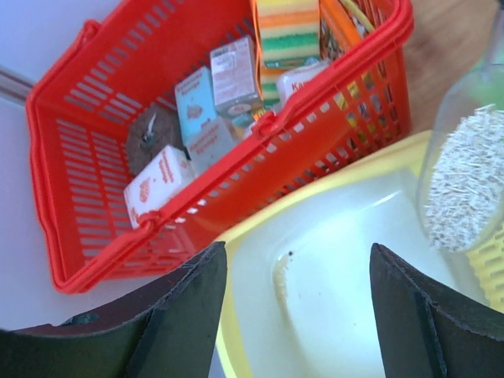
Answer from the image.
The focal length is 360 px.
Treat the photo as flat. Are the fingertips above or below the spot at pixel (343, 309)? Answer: above
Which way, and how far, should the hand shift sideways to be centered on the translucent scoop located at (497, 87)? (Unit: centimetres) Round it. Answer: right by 12 centimeters
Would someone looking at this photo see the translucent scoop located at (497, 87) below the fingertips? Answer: no
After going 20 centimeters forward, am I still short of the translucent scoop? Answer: no
